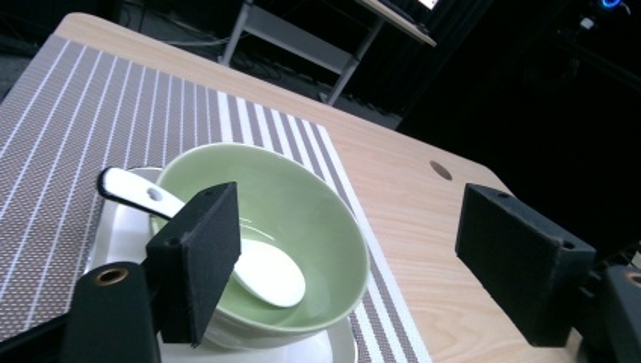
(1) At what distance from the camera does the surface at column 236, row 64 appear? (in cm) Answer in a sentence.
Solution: Along the camera's viewing axis, the surface at column 236, row 64 is 207.2 cm out.
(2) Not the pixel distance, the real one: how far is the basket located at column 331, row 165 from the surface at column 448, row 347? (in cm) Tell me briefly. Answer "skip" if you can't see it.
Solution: skip
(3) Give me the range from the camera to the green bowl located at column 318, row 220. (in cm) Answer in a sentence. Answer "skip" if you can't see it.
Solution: The z-distance from the camera to the green bowl located at column 318, row 220 is 22.6 cm.
